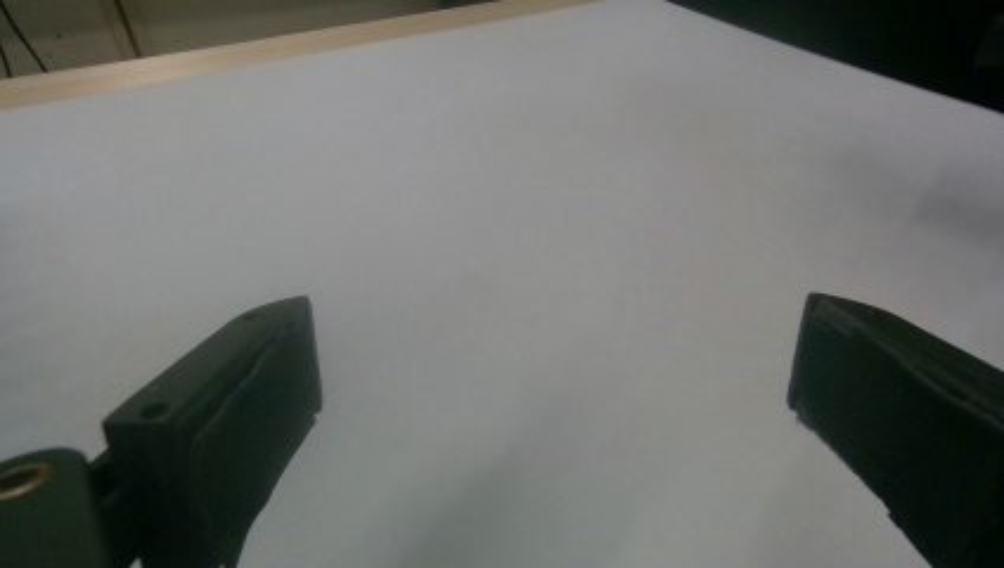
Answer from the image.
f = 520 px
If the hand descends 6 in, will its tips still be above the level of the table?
No

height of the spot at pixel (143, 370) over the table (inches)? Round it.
0 in

